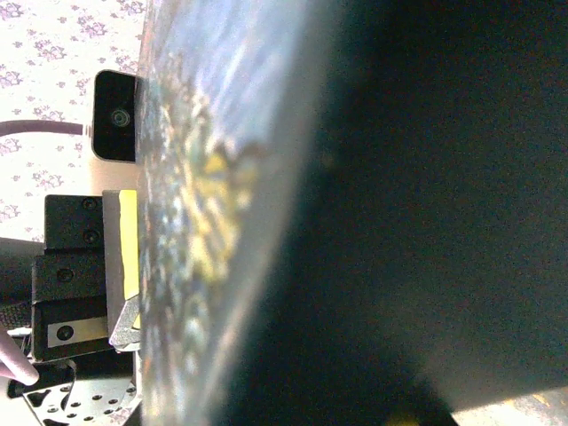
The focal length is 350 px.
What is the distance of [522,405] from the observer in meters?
0.084

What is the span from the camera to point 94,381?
0.749 feet

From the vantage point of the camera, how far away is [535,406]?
0.081m

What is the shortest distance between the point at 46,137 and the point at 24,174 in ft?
0.251

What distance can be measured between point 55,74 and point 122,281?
27.09 inches

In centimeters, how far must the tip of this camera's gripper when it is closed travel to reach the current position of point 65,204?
11.4

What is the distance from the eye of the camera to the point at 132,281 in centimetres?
10.5

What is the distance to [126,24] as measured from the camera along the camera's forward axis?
66.7 cm

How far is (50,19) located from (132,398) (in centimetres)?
67.9

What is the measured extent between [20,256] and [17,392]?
98mm

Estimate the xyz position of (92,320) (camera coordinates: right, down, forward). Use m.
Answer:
(-0.083, 0.046, 0.147)

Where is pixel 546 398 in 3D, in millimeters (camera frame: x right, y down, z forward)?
(60, 42, 79)

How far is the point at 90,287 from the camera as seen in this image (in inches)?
5.73

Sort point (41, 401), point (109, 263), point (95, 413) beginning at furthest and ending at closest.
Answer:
point (95, 413) > point (41, 401) > point (109, 263)

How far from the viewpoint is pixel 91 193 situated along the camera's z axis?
0.167m

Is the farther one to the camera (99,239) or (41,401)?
(41,401)

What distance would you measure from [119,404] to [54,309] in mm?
150

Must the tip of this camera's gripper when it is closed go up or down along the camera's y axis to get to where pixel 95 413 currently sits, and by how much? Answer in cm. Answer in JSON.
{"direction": "down", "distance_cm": 10.9}

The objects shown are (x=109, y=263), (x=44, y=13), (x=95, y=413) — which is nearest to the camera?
(x=109, y=263)

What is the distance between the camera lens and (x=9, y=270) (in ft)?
0.606

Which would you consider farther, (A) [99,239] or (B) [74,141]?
(B) [74,141]

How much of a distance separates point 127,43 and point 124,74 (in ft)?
2.043

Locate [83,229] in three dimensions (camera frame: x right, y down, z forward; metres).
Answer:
(-0.086, 0.007, 0.147)

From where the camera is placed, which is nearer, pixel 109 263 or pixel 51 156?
pixel 109 263

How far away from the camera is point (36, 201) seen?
0.618m

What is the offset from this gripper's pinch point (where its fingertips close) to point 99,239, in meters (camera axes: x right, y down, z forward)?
(-0.081, -0.024, 0.056)
